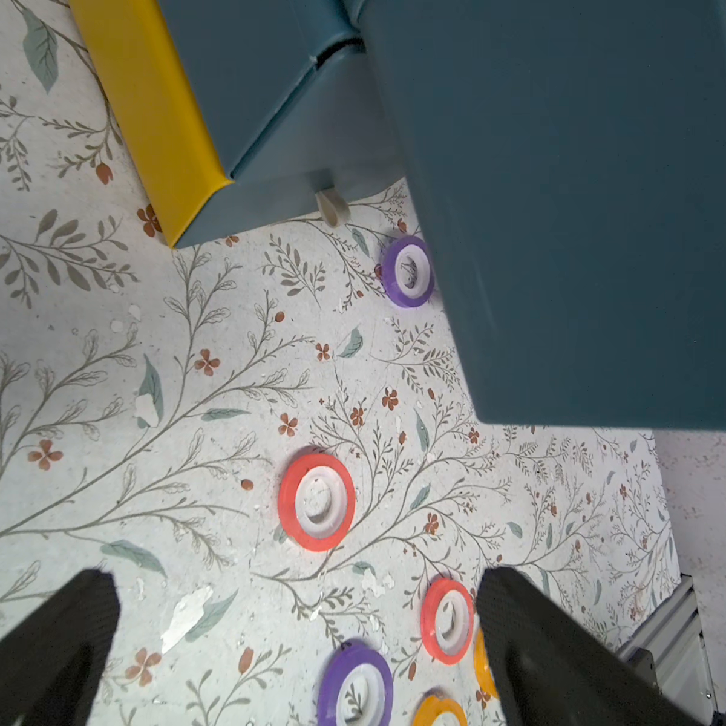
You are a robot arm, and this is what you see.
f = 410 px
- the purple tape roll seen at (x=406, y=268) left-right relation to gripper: Right.
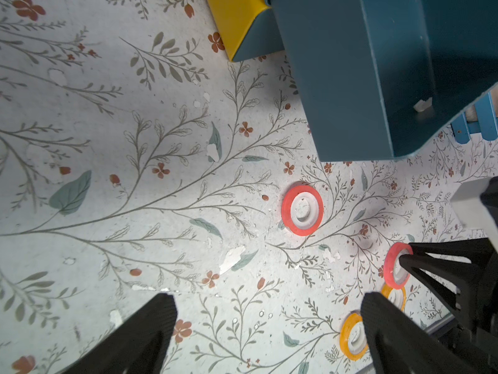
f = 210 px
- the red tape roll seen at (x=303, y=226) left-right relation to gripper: Right.
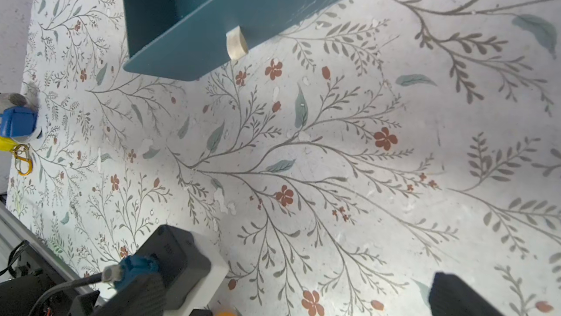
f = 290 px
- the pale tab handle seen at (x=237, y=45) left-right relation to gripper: Left.
